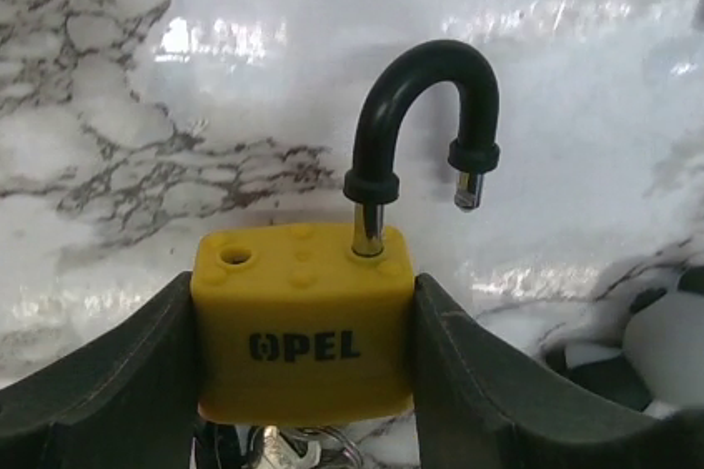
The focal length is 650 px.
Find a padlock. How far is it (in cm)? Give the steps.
Position in the image: (302, 305)
Opposite edges: (269, 425), (400, 57)
Size in the image = √((400 − 269)² + (425 − 57)²) = 391 px
Actual size ≈ 7.7 cm
Distance = focal length × actual size ÷ size in the image = 650 × 7.7 ÷ 391 = 12.8 cm
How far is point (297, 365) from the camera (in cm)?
12.8
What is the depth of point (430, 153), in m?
0.152
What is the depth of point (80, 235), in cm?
15.9
